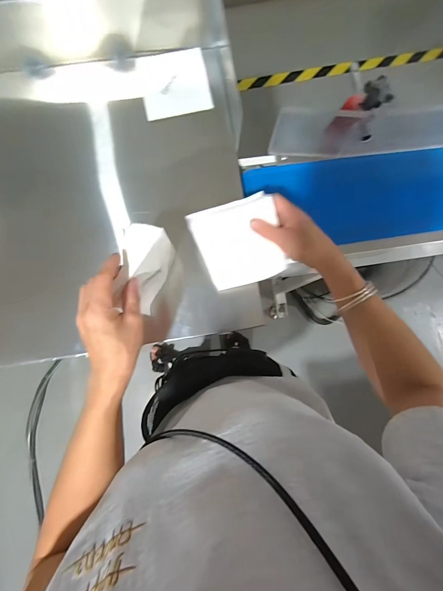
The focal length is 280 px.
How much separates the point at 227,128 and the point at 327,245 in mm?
279

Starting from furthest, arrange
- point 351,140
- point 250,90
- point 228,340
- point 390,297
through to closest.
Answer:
point 250,90
point 228,340
point 390,297
point 351,140

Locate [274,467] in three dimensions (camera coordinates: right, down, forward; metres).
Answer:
(0.038, 0.123, 0.202)

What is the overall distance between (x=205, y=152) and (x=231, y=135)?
0.052 m

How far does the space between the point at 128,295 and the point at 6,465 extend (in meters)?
1.724

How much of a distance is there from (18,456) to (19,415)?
0.206 metres

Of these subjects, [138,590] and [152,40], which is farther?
[152,40]

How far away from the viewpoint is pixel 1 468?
1444mm

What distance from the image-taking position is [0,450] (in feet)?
4.752

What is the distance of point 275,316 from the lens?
4.440 feet

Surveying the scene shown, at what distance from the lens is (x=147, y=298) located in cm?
43.6

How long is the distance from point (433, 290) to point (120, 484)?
62.47 inches

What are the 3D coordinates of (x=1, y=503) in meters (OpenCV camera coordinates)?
(-1.084, 1.023, 1.414)

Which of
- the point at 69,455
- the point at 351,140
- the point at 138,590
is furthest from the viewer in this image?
the point at 351,140

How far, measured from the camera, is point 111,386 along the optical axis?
31.0 cm

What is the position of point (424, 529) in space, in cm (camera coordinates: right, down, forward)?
(10.8, 12.4, 14.8)

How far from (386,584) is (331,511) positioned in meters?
0.037

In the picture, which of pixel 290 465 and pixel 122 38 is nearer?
pixel 290 465

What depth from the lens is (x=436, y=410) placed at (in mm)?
253

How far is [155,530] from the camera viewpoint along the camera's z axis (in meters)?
0.194

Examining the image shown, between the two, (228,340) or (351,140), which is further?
(228,340)

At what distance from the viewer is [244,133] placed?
5.212 feet

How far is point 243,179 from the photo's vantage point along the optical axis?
505mm
